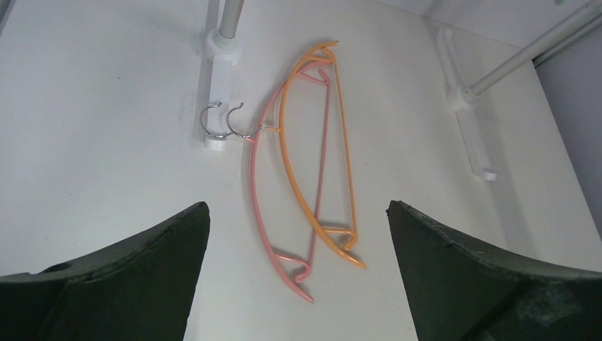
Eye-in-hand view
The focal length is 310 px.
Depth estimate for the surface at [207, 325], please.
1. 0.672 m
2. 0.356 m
2. 0.356 m
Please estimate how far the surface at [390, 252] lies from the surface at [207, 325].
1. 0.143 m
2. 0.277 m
2. 0.277 m
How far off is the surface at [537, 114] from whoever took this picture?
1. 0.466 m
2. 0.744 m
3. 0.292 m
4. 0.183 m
2. 0.744 m
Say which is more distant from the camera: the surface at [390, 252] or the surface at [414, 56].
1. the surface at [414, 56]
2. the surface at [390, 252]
1. the surface at [414, 56]
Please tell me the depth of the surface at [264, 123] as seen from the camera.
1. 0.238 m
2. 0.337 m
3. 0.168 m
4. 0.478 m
4. 0.478 m
